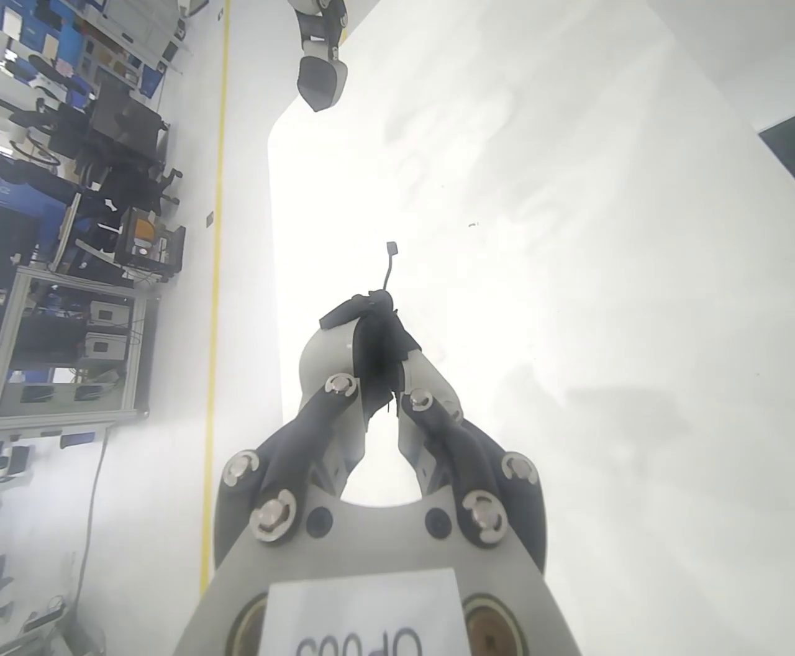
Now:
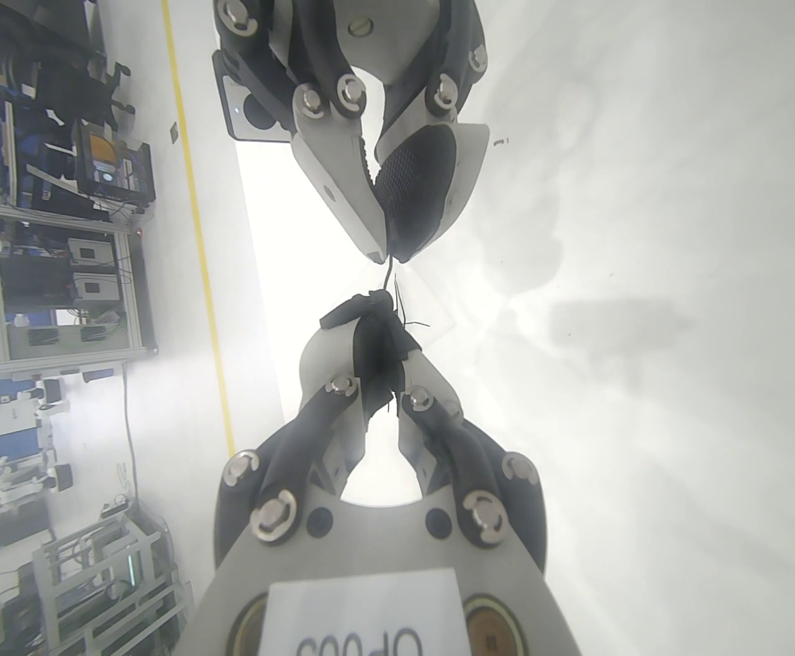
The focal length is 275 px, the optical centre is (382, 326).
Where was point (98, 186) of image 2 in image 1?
[133, 258]
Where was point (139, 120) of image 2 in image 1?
[181, 209]
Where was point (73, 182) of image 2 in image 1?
[111, 255]
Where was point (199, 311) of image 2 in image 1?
[200, 372]
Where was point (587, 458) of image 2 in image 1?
[564, 469]
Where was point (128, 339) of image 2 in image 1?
[122, 400]
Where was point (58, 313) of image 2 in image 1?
[57, 371]
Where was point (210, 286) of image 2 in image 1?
[216, 348]
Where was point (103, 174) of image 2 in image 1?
[140, 248]
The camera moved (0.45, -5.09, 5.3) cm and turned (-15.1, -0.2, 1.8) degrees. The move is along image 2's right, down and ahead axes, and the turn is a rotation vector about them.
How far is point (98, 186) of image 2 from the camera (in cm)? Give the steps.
Same point in image 1: (133, 258)
Lens distortion: small
Without the rotation = (133, 258) rotated by (15.1, 0.2, -1.8) degrees = (105, 183)
Disparity in x = 105 − 98 = 7 px, too small to triangulate
Estimated depth ≈ 206.5 cm
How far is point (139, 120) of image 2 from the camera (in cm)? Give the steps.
Same point in image 1: (181, 209)
Lens distortion: small
Without the rotation = (181, 209) rotated by (15.1, 0.2, -1.8) degrees = (144, 119)
Disparity in x = 144 − 139 = 5 px, too small to triangulate
Estimated depth ≈ 239.0 cm
